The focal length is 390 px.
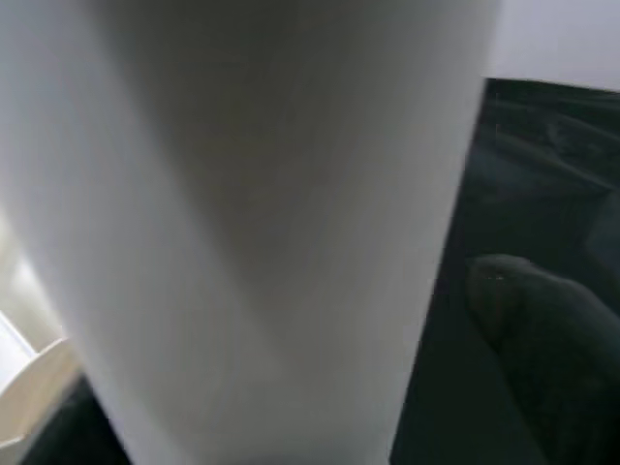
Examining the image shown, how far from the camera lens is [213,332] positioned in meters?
0.046

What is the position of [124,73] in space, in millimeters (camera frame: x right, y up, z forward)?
(-16, 13, 33)

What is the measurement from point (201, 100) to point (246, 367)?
0.103ft

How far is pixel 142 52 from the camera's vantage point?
0.106 feet

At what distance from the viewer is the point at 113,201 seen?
39mm

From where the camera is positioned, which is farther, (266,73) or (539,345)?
(539,345)

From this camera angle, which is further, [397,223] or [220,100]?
[397,223]

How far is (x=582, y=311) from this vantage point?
66mm

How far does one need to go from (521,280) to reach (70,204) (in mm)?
70

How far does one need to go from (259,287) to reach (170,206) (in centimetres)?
1.3

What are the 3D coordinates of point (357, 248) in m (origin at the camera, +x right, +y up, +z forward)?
(0.006, -0.002, 0.046)

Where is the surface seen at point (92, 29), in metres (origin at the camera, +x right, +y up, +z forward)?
(-0.022, 0.020, 0.039)

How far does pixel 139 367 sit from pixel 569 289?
6.9 cm

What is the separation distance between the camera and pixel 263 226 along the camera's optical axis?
40 millimetres

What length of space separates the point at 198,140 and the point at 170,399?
0.116 ft

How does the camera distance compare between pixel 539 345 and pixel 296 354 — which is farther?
pixel 539 345

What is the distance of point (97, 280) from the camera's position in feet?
0.149

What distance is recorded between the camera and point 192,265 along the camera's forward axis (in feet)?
0.138

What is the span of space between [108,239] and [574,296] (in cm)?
7.2

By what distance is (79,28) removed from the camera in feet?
0.136

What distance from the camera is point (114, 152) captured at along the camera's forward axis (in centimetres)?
3.6
